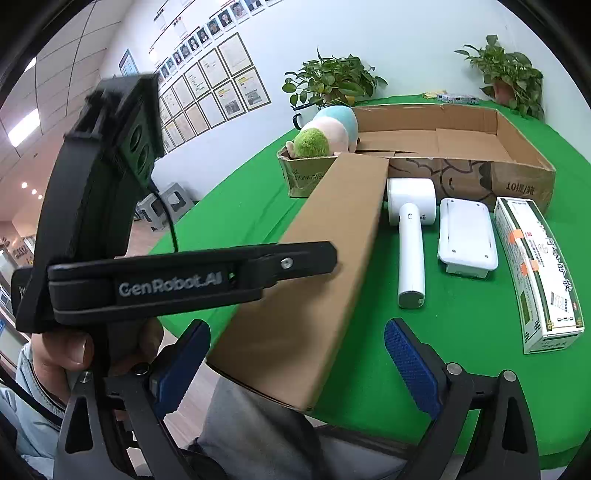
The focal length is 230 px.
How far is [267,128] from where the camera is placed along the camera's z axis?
162.5cm

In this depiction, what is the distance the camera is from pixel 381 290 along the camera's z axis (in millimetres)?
207

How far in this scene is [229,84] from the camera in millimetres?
1425

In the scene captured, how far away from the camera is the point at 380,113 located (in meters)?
0.48

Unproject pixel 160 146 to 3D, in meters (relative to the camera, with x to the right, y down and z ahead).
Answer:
(-0.093, -0.075, 0.124)

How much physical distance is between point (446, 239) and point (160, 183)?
162.56 inches

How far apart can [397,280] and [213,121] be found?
226.3cm

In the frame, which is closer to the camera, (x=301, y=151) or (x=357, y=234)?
(x=357, y=234)

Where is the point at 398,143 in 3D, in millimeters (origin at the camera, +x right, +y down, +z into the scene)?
(234, -251, 424)

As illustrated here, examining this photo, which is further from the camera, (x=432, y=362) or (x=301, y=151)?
(x=301, y=151)

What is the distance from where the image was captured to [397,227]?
0.26 metres

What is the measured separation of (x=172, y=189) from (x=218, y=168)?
0.93 metres

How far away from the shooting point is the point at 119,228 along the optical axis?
0.08 metres

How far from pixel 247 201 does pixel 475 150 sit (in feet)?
1.63

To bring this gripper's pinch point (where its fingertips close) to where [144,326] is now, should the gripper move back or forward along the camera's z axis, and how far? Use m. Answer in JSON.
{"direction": "back", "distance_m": 0.036}

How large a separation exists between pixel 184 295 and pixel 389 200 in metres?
0.23

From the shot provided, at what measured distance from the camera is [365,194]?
0.631 feet

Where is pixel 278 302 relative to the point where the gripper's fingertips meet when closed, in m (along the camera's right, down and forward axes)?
(-0.010, -0.008, 0.003)

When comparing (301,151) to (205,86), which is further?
(205,86)

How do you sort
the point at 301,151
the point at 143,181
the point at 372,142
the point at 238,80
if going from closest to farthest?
the point at 143,181, the point at 301,151, the point at 372,142, the point at 238,80

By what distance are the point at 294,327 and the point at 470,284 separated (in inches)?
7.09

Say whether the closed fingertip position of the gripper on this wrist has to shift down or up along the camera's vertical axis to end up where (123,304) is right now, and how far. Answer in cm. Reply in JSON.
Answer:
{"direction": "up", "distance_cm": 2.0}

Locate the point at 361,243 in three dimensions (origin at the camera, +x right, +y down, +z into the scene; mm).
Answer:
(47, -8, 155)

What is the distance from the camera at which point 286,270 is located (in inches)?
4.23

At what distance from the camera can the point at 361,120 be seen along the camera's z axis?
0.53 metres

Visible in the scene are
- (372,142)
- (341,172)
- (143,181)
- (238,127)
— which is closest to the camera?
(143,181)

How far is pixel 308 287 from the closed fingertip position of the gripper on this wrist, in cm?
2.0
